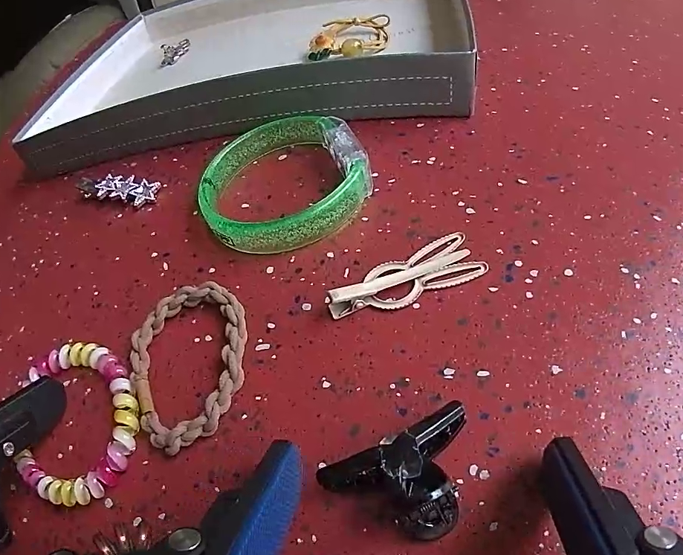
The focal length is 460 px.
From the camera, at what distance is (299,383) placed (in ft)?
0.457

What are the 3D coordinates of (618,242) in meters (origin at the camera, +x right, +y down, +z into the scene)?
(0.103, -0.016, 0.150)

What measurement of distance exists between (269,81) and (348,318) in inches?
4.83

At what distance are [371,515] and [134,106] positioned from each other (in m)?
0.221

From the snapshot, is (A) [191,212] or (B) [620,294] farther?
(A) [191,212]

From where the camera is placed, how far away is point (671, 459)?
100 mm

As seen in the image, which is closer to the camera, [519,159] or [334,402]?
[334,402]

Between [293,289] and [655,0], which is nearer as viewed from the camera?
[293,289]

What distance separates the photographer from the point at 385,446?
0.107 m

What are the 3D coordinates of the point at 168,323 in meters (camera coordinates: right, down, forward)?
(-0.066, 0.016, 0.164)

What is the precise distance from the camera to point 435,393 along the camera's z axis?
12.9 centimetres

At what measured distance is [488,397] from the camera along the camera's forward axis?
12.5cm

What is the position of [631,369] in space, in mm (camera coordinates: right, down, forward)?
(90, 27, 120)

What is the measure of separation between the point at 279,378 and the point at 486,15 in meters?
0.306

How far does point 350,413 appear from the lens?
0.428 ft

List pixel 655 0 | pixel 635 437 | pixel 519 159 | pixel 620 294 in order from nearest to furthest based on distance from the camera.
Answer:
pixel 635 437
pixel 620 294
pixel 519 159
pixel 655 0

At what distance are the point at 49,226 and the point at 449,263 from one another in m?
0.222

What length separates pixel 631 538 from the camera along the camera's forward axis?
6.0cm

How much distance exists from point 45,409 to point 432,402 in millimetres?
136

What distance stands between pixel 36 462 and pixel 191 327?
86 mm

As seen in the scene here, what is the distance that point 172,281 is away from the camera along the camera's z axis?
0.177 meters

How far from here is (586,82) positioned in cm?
22.3

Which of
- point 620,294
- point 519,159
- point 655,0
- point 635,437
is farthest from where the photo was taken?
point 655,0
